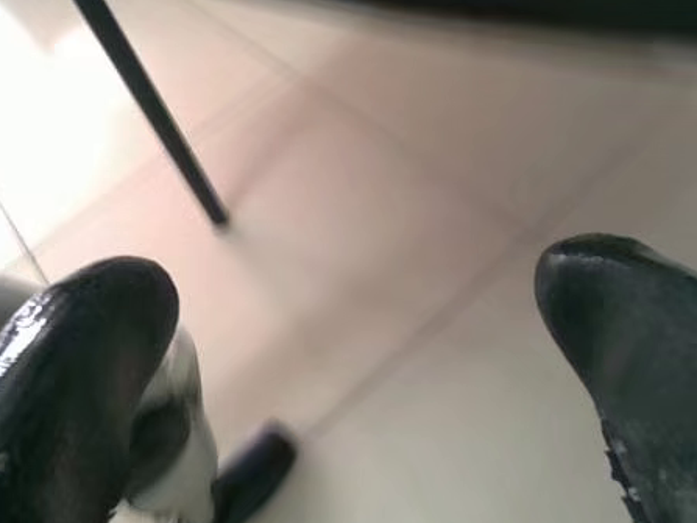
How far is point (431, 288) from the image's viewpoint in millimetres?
870

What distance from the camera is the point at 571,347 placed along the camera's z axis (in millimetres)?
101

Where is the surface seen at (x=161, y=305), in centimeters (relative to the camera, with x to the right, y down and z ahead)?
(-3.0, 0.7, 10.0)

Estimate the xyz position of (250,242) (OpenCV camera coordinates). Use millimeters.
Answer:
(-148, -28, 935)

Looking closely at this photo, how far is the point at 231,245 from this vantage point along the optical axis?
3.072 ft

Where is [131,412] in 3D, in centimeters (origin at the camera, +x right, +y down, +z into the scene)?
(-3.0, 2.1, 8.6)

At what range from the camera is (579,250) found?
0.314 ft

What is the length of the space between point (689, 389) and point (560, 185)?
89.1 centimetres

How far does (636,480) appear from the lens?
8.4 centimetres

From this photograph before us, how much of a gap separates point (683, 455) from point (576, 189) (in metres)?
0.89

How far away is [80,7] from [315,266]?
453mm

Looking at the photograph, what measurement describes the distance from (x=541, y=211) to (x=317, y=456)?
0.45m

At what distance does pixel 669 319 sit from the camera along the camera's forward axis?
79mm

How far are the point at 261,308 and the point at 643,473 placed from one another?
0.81 meters

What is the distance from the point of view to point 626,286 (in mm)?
86

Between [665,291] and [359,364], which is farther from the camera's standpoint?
[359,364]

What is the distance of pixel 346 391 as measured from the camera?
82.4 cm

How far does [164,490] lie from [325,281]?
1.431ft

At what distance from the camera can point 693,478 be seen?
0.248 feet

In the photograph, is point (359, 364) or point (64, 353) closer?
point (64, 353)
